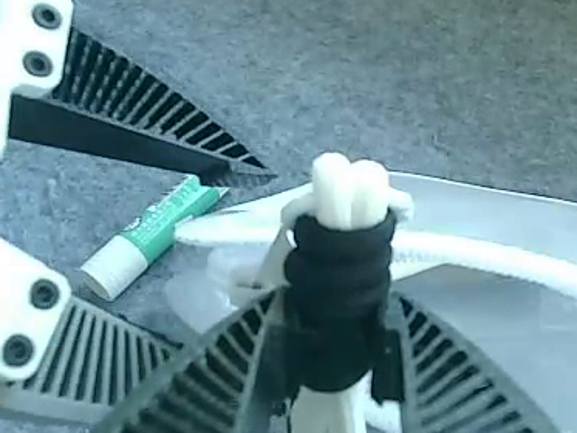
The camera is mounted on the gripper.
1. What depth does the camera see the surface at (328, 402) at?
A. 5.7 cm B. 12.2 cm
B
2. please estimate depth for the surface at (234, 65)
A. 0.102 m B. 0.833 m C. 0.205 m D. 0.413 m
D
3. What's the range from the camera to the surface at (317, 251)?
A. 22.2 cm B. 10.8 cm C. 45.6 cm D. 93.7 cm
B
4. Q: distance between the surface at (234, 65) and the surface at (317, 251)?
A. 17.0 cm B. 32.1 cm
B
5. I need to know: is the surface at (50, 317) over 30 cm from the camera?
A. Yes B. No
B
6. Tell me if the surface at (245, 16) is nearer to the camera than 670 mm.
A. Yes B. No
A
